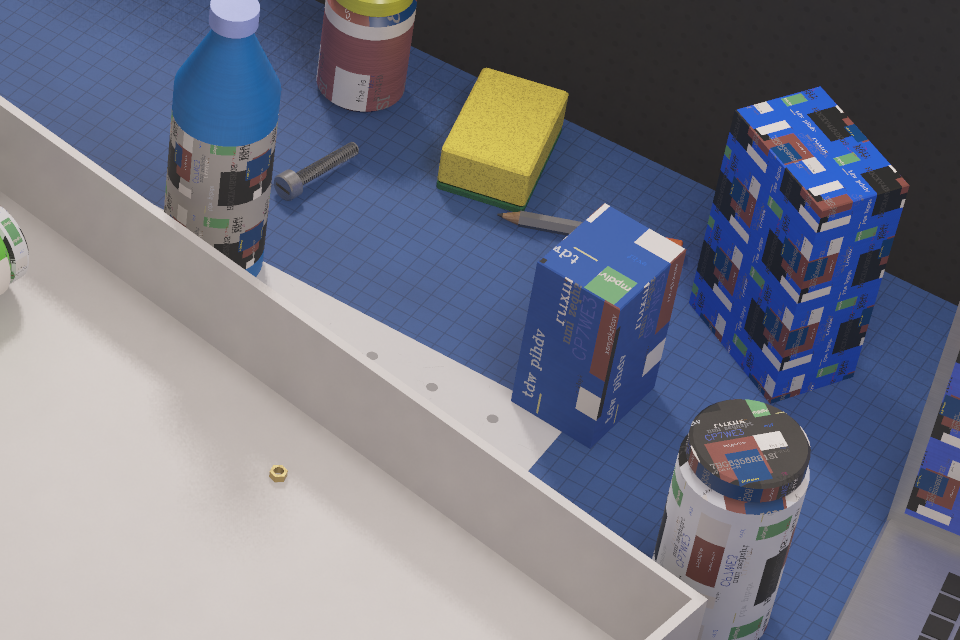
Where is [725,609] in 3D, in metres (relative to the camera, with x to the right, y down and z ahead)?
(0.141, 0.166, 1.824)

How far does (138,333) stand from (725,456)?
417 mm

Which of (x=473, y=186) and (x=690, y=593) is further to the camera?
(x=473, y=186)

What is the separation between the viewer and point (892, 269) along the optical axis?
2250 millimetres

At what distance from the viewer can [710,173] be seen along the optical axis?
228.7 cm

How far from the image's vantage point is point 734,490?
1.761 meters

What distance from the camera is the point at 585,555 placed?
1.835m

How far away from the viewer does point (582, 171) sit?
215.5 centimetres

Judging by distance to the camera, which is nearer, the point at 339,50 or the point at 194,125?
the point at 194,125

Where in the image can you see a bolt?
(295,181)

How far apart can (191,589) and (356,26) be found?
452 mm

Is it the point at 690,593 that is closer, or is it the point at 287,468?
the point at 690,593

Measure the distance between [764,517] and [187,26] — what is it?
25.67 inches

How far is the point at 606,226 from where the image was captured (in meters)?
1.935

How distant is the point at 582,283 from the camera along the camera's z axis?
189.6 cm

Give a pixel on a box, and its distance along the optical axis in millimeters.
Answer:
(796, 243), 1936 millimeters

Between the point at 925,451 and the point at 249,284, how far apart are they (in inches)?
16.52

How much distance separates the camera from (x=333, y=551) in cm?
187.6

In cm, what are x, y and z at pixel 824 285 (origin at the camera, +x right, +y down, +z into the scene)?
(21.2, -2.1, 195.5)
